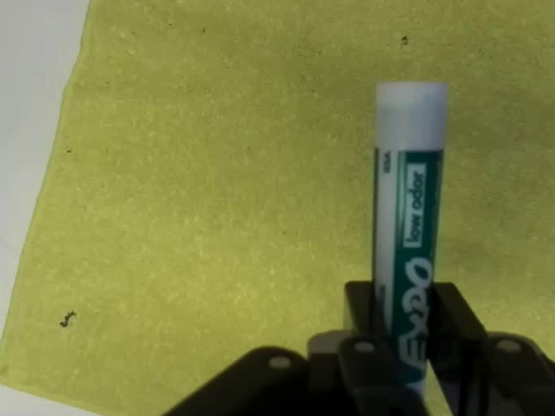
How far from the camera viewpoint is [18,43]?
313mm

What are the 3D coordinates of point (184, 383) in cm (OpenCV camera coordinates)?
(-4.9, 9.2, 30.7)

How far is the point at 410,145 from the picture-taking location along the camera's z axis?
0.495 feet

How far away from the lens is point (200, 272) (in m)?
0.30

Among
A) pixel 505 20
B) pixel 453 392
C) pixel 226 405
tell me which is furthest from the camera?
pixel 505 20

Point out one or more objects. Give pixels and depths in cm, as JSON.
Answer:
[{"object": "marker", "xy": [411, 205], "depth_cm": 15.2}]

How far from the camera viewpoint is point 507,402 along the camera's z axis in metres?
0.10

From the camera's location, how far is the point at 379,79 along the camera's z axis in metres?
0.29

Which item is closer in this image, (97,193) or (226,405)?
(226,405)

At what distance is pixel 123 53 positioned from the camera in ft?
1.00

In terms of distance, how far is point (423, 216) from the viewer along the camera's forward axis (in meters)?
0.15

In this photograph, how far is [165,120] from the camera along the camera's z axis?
304 millimetres

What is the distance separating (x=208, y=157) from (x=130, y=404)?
137mm

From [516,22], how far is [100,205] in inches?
8.78

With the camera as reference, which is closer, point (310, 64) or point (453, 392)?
point (453, 392)

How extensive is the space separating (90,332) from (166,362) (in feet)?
0.14

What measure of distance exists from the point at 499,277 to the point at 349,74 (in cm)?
12.3

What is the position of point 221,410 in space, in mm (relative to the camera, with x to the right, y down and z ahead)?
(-10, 36, 103)
